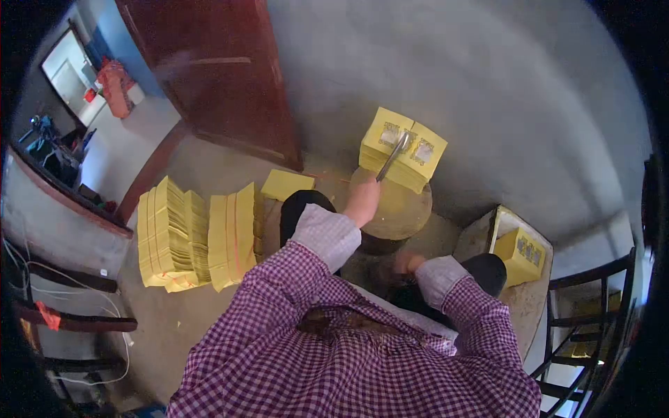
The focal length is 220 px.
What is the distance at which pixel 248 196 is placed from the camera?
83.9 centimetres

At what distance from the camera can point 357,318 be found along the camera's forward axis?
38.5 centimetres

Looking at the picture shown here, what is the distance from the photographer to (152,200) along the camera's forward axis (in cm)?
71.6

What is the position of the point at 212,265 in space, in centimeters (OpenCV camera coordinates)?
(-46.9, 23.0, 74.7)

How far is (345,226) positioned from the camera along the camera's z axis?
39.1 cm

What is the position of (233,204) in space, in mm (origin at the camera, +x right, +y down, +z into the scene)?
(-400, -17, 829)

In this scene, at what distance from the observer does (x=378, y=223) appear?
59.4 centimetres

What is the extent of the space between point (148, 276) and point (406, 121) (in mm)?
1082

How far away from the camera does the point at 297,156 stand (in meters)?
0.911

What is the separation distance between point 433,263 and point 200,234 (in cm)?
93.1

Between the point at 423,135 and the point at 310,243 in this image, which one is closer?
the point at 310,243

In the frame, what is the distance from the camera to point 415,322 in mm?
398

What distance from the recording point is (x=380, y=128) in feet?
1.813

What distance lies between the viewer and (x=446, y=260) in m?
0.416

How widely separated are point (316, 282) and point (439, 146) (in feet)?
1.547

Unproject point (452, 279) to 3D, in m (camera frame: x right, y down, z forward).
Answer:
(0.250, 0.145, 0.369)

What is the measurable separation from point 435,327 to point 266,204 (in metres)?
0.840

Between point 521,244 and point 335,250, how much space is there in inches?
29.21

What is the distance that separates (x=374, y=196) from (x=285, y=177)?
1.975ft

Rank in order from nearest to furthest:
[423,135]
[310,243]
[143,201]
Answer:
[310,243] < [423,135] < [143,201]

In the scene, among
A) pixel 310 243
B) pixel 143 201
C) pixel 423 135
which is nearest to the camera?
pixel 310 243
